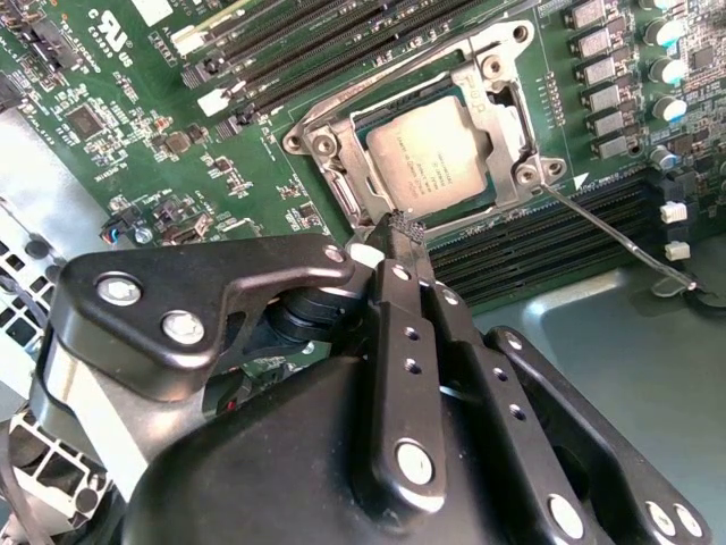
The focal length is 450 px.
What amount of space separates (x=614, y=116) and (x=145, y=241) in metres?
0.208

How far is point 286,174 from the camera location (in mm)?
193

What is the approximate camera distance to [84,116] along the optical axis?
181mm

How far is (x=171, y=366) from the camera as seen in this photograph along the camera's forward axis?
6.6cm

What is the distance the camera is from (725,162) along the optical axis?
7.29 inches

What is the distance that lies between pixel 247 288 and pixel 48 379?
37mm

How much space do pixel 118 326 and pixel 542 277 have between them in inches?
7.74

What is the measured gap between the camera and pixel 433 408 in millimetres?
75

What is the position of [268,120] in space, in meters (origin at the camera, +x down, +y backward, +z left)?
(-0.060, -0.181, 0.038)

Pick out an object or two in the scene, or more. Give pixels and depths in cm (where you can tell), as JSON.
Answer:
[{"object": "flat green motherboard", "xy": [137, 125], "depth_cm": 18.3}, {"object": "square cpu", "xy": [438, 166], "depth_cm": 18.0}, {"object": "thin locking lever", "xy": [601, 224]}]

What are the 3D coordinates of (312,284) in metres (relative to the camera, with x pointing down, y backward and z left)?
(0.003, -0.104, 0.011)

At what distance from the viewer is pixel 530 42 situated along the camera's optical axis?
16.2cm

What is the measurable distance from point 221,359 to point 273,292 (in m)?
0.018

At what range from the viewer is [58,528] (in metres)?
0.204

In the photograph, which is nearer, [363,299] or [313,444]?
[313,444]

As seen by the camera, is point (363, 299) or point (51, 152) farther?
point (51, 152)

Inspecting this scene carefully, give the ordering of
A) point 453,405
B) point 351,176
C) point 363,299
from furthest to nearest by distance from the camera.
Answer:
point 351,176, point 363,299, point 453,405

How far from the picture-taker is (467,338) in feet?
0.353
